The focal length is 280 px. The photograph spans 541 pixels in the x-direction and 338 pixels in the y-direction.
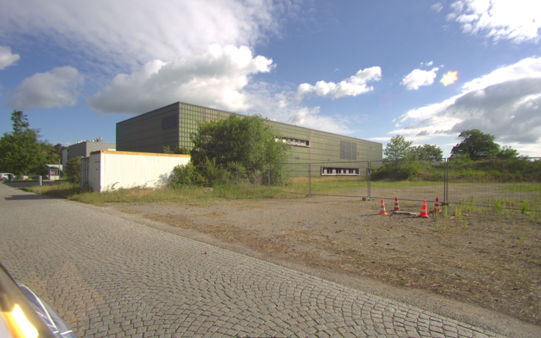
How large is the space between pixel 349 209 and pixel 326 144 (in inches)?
2050

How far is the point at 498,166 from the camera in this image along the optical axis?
5264 cm

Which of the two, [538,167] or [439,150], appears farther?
[439,150]

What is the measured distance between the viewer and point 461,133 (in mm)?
76654

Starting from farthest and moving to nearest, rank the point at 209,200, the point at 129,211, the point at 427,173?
the point at 427,173, the point at 209,200, the point at 129,211

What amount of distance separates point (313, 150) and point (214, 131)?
33.7 m

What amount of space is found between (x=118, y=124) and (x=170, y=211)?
47716mm

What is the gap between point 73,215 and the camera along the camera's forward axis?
9.69m

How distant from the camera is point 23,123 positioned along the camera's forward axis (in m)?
58.1

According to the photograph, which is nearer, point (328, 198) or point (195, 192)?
point (328, 198)

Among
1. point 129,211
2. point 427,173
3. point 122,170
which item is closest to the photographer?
point 129,211

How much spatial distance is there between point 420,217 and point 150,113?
41058 millimetres

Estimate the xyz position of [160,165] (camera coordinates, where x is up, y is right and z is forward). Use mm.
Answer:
(158, -7367, 19643)

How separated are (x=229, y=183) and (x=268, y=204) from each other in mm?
9405

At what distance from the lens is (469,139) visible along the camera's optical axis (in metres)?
73.9

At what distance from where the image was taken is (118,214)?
9.81m

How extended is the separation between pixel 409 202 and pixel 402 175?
38710mm

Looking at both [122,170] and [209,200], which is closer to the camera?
[209,200]

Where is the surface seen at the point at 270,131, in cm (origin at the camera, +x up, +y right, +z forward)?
(329, 35, 2643)

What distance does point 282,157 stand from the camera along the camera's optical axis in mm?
25894

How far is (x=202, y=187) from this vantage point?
64.8 feet

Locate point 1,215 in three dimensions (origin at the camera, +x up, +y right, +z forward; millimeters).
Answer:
(-1610, -9214, 9776)

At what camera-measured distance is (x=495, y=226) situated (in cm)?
718
